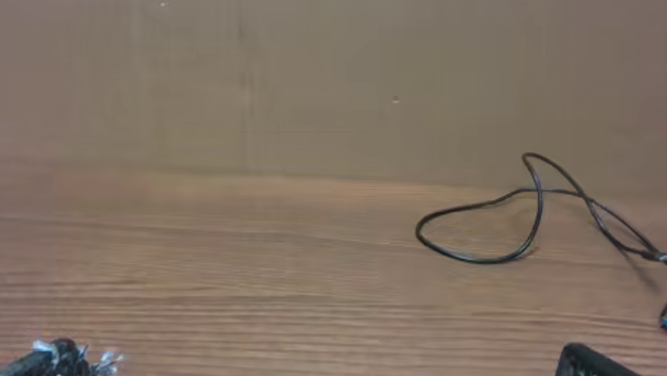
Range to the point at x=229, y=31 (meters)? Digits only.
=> 0.582
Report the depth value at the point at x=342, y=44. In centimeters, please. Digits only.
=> 57.3
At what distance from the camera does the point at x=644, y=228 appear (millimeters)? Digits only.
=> 534
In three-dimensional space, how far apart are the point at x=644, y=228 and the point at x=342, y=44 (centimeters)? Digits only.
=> 40.9
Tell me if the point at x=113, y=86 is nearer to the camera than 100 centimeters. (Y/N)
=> Y
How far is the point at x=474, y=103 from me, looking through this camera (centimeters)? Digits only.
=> 58.4
